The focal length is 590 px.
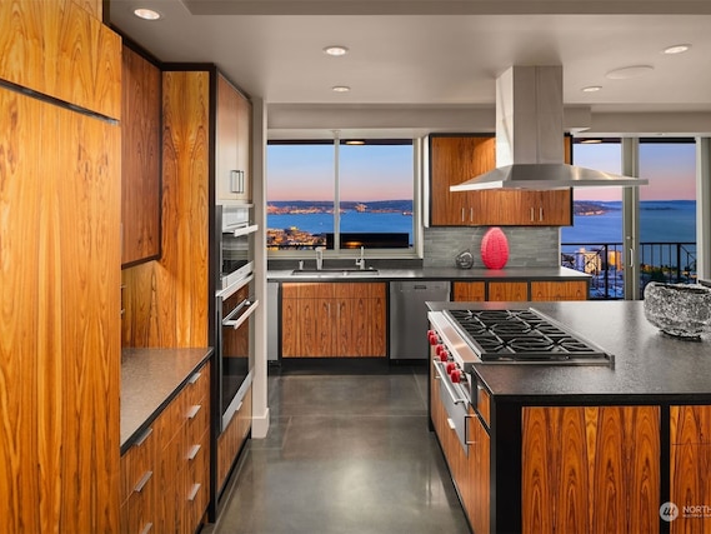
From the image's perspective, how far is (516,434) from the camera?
1897 millimetres

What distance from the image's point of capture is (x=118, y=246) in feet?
4.87

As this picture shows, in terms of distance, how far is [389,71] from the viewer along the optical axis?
10.8ft

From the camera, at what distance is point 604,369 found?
2.21 m

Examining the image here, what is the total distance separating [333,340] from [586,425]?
388 centimetres

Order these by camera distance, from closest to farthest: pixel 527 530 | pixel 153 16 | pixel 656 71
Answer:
pixel 527 530 < pixel 153 16 < pixel 656 71

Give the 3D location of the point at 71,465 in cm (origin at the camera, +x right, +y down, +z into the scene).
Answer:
(-60, 42, 124)

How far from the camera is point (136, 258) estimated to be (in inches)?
99.6

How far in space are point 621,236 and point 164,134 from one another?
5.66 metres

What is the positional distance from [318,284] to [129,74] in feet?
11.1

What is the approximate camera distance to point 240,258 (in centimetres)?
338

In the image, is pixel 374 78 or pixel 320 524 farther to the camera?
pixel 374 78

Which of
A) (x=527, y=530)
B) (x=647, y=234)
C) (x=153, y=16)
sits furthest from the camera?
(x=647, y=234)

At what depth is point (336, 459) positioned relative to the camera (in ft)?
11.7

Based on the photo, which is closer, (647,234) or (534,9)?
(534,9)

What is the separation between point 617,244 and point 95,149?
6628 millimetres

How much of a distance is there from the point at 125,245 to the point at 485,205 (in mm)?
4265

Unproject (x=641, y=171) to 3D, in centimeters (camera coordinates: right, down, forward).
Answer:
(331, -110, 680)

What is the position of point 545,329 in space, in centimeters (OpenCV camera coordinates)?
(93, 31, 289)

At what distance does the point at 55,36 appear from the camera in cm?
116

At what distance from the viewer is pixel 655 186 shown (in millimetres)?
6800

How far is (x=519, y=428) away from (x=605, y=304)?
224 cm

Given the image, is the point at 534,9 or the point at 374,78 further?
the point at 374,78
